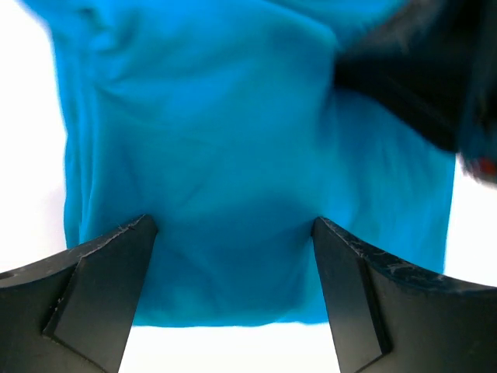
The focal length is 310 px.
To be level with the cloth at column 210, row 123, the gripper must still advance 0.03 m.
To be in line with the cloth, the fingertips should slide 0.01 m left.
